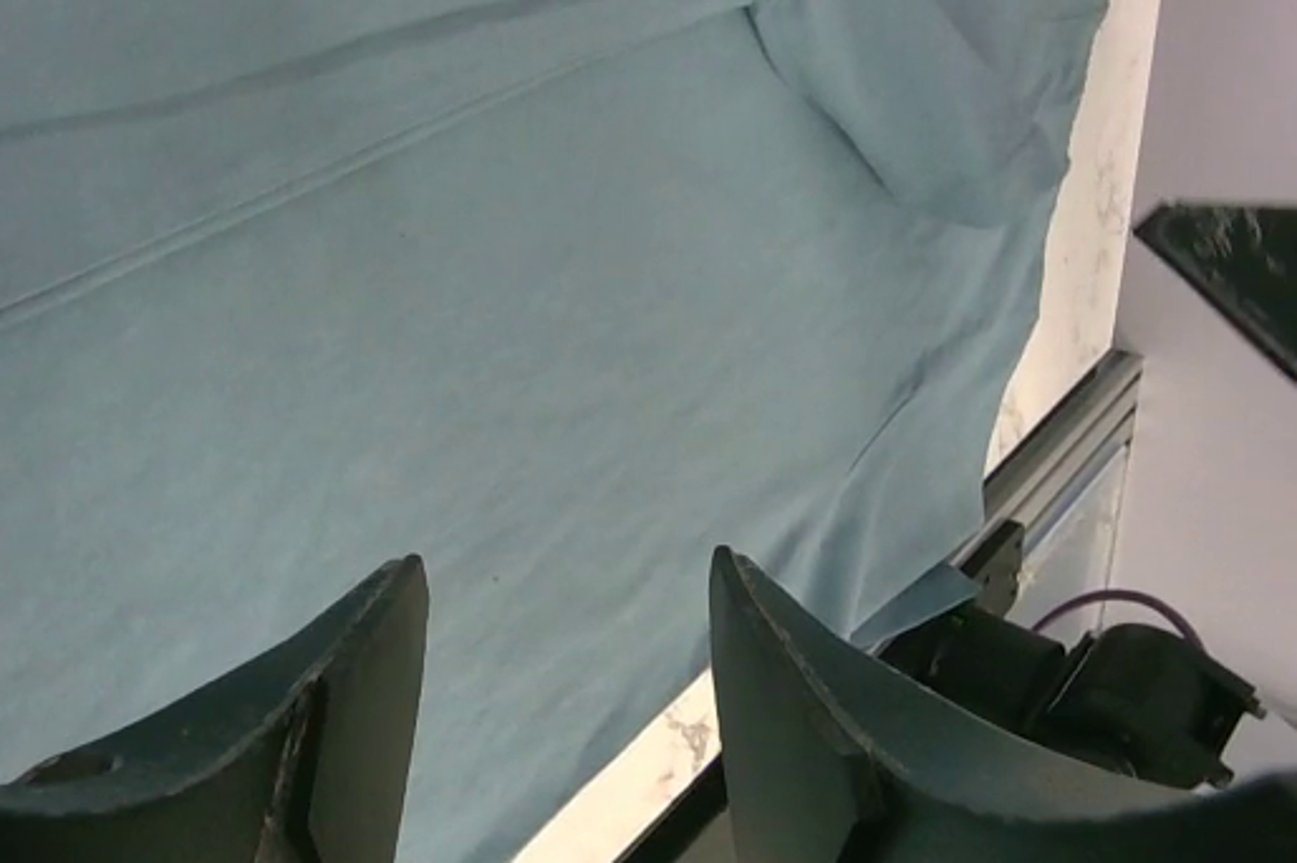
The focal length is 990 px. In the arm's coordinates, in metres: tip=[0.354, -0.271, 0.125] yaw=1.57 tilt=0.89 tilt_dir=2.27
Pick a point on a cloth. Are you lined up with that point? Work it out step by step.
Cloth: at (263, 213)
Where the gripper would land if lowered straight down: (228, 403)
Error right in the image ≈ 0.013 m
Error up in the image ≈ 0.042 m
Image right, in the arm's axes = (cos(yaw), sin(yaw)) = (cos(1.57), sin(1.57)) = (0.001, 1.000)
Image up, in the arm's axes = (-sin(yaw), cos(yaw)) = (-1.000, 0.001)
Move = error right · image right + error up · image up = 0.013 · (0.001, 1.000) + 0.042 · (-1.000, 0.001) = (-0.042, 0.013) m
Target = tip + move = (0.354, -0.271) + (-0.042, 0.013) = (0.312, -0.258) m
Distance to move = √((-0.042)² + 0.013²) = 0.044 m
Lined up (within 0.02 m)? 0.044 ≥ 0.02, so no
